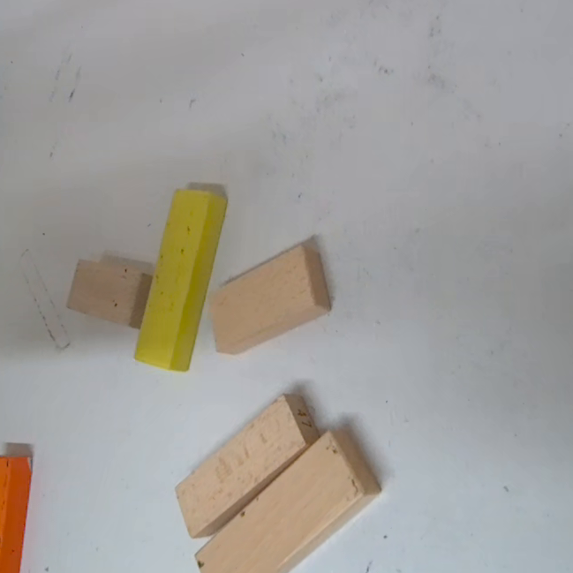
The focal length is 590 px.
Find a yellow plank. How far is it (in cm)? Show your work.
Pixel: (194, 214)
Edge pixels: (160, 367), (202, 191)
Span in pixels = sqrt((202 - 160)^2 + (367 - 191)^2) = 181 px
True span: about 9.0 cm
Depth = focal length * true span / span in pixels = 590 * 9.0 / 181 = 29.3 cm
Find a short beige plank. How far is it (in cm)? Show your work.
Pixel: (324, 486)
Edge pixels: (257, 497), (307, 554)
Span in pixels = sqrt((307 - 257)^2 + (554 - 497)^2) = 76 px
True span: about 3.1 cm
Depth = focal length * true span / span in pixels = 590 * 3.1 / 76 = 24.1 cm
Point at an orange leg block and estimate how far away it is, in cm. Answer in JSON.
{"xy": [6, 483], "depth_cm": 35.7}
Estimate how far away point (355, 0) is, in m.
0.31
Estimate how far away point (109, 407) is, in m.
0.34
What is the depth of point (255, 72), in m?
0.33
